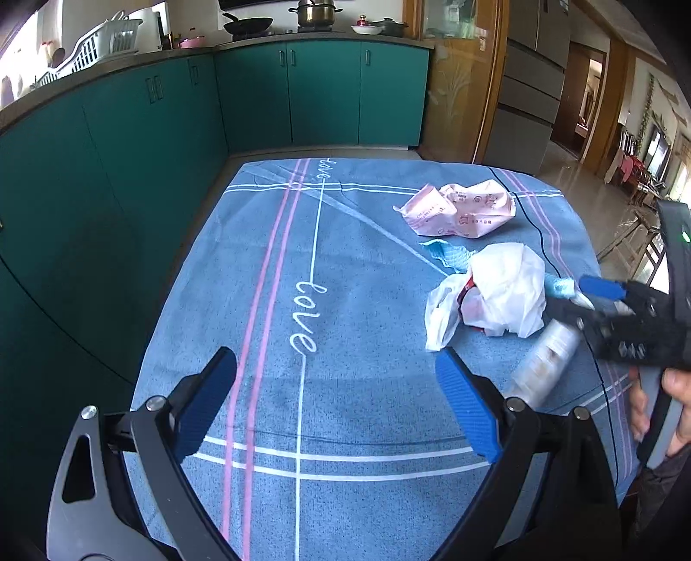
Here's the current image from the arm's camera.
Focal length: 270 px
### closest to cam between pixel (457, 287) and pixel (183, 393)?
pixel (183, 393)

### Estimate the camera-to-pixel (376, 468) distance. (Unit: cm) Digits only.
13.1

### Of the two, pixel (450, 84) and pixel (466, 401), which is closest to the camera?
pixel (466, 401)

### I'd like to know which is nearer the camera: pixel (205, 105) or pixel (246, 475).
pixel (246, 475)

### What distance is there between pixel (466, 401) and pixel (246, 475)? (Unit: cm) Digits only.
13.7

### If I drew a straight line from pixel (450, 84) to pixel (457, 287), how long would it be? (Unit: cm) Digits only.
147.2

